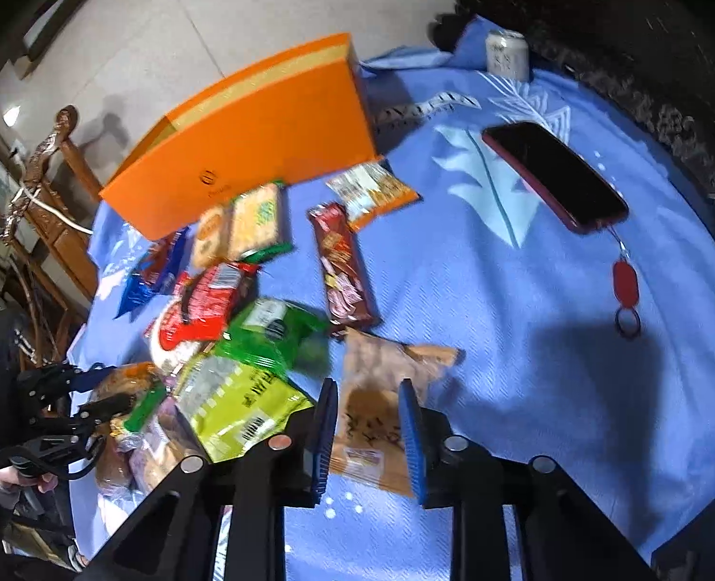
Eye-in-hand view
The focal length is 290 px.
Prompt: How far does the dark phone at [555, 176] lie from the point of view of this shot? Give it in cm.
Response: 20.2

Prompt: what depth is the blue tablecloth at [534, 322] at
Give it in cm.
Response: 15.7

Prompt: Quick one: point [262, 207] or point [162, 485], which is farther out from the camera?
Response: point [262, 207]

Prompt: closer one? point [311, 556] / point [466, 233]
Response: point [311, 556]

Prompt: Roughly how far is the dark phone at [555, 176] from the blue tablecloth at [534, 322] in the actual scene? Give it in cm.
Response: 14.5

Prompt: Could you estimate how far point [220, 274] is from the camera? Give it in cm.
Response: 22.5

